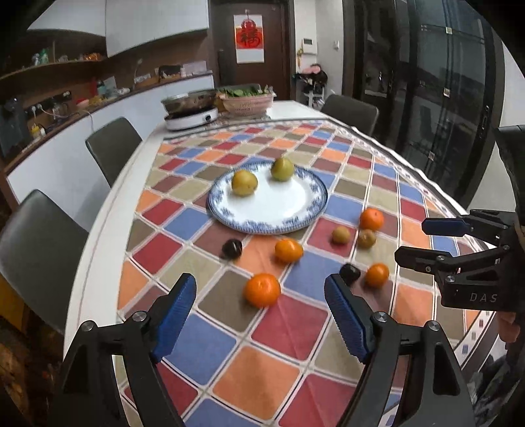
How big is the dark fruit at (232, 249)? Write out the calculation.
Physical size ≈ 2.7 cm
Edge pixels: (232, 238), (232, 259)
Apparent size = 259 − 238 = 21 px
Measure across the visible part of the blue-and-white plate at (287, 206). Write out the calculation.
Physical size ≈ 21.5 cm
Edge pixels: (208, 197), (327, 197)
Apparent size = 327 − 208 = 119 px
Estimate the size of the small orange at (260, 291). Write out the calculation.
Physical size ≈ 3.9 cm
Edge pixels: (250, 303), (275, 277)
Apparent size = √((275 − 250)² + (303 − 277)²) = 36 px
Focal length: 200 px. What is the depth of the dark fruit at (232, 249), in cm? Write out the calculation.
Depth = focal length × physical size ÷ apparent size = 200 × 2.7 ÷ 21 = 25.7 cm
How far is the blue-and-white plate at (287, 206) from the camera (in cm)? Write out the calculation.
Depth = focal length × physical size ÷ apparent size = 200 × 21.5 ÷ 119 = 36.1 cm
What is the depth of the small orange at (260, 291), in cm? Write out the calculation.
Depth = focal length × physical size ÷ apparent size = 200 × 3.9 ÷ 36 = 21.7 cm
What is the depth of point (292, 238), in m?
0.30
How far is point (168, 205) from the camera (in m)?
0.37
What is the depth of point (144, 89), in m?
1.36
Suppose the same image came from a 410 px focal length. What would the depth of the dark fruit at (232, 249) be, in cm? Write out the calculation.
Depth = focal length × physical size ÷ apparent size = 410 × 2.7 ÷ 21 = 52.7 cm
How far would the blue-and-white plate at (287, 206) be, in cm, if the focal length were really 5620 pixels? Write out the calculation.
Depth = focal length × physical size ÷ apparent size = 5620 × 21.5 ÷ 119 = 1015.4 cm
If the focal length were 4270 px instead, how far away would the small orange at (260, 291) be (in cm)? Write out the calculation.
Depth = focal length × physical size ÷ apparent size = 4270 × 3.9 ÷ 36 = 462.6 cm
